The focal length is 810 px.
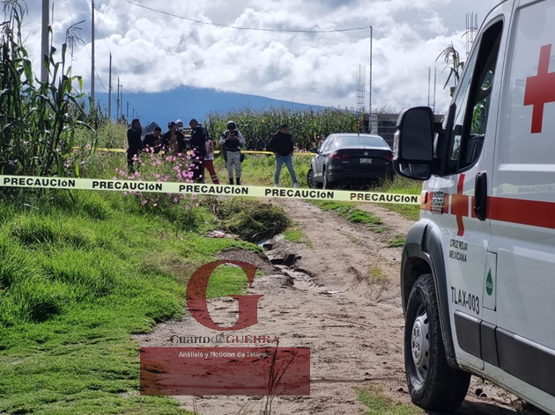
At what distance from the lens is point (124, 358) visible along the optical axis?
6.15 meters

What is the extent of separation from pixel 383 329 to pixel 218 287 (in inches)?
99.7

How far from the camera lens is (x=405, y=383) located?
19.0 feet

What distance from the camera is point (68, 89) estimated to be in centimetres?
1200

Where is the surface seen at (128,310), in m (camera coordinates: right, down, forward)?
(-1.46, 1.01, 7.97)

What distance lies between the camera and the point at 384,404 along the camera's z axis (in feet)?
17.2

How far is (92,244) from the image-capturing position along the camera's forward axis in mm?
10055

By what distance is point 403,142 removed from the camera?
4504mm

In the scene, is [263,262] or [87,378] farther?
[263,262]

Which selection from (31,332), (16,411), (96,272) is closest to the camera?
(16,411)

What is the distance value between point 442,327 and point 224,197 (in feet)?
42.7

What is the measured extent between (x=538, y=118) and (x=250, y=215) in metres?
12.6

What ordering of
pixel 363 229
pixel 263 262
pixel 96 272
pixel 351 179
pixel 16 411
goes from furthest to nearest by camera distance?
pixel 351 179 → pixel 363 229 → pixel 263 262 → pixel 96 272 → pixel 16 411

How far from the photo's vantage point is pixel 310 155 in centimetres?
3131

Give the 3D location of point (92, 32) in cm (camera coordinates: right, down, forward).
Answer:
(-1142, -1087, 5041)

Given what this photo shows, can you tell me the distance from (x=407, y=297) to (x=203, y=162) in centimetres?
1411

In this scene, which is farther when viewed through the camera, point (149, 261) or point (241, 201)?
point (241, 201)

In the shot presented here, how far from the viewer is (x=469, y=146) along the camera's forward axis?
441 cm

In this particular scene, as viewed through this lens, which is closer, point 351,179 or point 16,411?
point 16,411

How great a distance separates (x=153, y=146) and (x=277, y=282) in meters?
8.74

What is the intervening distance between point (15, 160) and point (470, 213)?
28.6ft

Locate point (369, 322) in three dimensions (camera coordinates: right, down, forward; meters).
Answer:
(0.95, 1.18, 8.39)

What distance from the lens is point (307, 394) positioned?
5453mm
